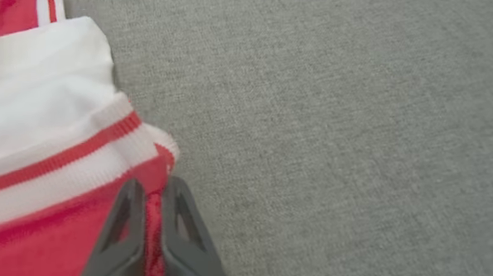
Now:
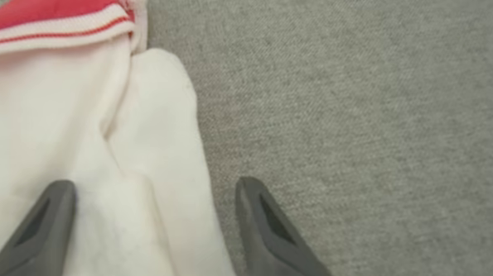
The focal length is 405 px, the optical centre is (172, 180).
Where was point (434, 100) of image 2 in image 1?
[243, 21]
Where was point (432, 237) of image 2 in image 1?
[223, 83]
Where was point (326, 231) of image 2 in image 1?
[166, 84]
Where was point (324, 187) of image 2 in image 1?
[170, 65]
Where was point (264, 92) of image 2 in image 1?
[146, 23]
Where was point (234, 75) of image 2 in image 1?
[129, 15]
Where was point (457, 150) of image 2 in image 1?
[248, 44]
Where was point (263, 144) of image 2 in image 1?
[140, 47]
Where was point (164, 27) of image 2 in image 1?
out of view
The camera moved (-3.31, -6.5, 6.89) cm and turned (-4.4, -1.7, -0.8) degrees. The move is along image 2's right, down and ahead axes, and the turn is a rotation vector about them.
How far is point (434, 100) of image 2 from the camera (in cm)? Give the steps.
Same point in image 1: (243, 21)
Lens distortion: small
Without the rotation = (243, 21) rotated by (4.4, 1.7, 0.8) degrees = (261, -16)
Shift in x = 261 - 434 = -173 px
Pixels from centre = 261 - 172 = 89 px
Depth = (focal length * move right - pixels from centre * move ahead) / shift = (405 * (-3.31) - 89 * 6.89) / (-173) = (-1340.55 - 613.21) / (-173) = -1953.76 / (-173) = 11.3 cm
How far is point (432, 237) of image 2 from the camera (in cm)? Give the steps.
Same point in image 1: (223, 83)
Lens distortion: small
Without the rotation = (223, 83) rotated by (4.4, 1.7, 0.8) degrees = (238, 50)
Shift in x = 238 - 432 = -194 px
Pixels from centre = 238 - 172 = 66 px
Depth = (focal length * move right - pixels from centre * move ahead) / shift = (405 * (-3.31) - 66 * 6.89) / (-194) = (-1340.55 - 454.74) / (-194) = -1795.29 / (-194) = 9.3 cm
